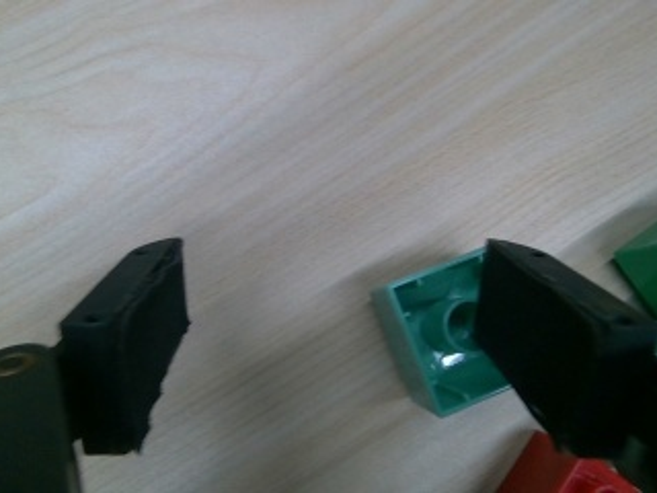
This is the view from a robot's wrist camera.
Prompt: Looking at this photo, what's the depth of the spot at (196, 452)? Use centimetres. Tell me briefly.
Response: 11.4 cm, roughly.

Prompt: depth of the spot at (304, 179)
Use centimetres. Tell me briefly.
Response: Estimated at 12.9 cm.

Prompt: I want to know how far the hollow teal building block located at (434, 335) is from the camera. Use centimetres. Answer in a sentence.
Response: The depth is 11.6 cm.

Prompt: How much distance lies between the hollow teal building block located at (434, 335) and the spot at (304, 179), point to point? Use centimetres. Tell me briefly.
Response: Around 5.6 cm.

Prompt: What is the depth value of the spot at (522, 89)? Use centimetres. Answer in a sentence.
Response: The camera is 14.2 cm from the spot at (522, 89).

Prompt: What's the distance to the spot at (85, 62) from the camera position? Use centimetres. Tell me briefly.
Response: About 12.7 cm from the camera.

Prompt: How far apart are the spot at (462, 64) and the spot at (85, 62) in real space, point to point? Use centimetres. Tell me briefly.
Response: Looks like 11.5 cm.

